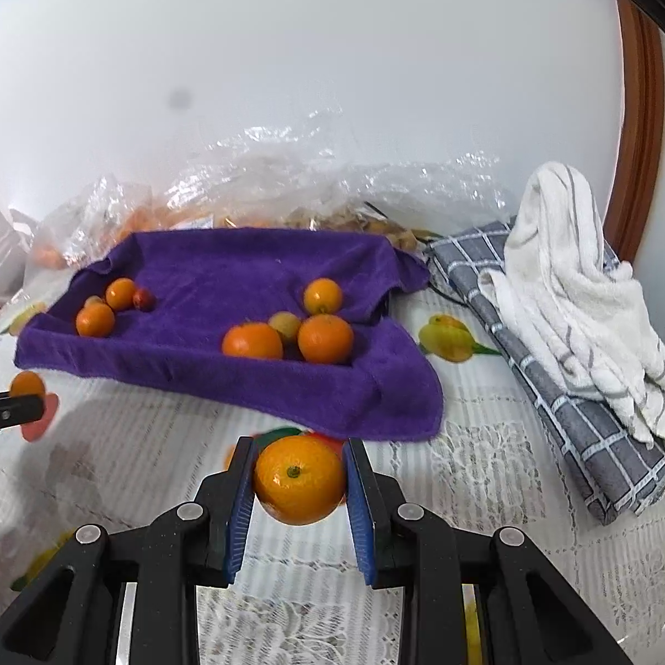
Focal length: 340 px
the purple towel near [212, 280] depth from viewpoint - 34.9 cm
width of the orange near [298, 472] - 2.9 cm
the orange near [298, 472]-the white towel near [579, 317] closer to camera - The orange
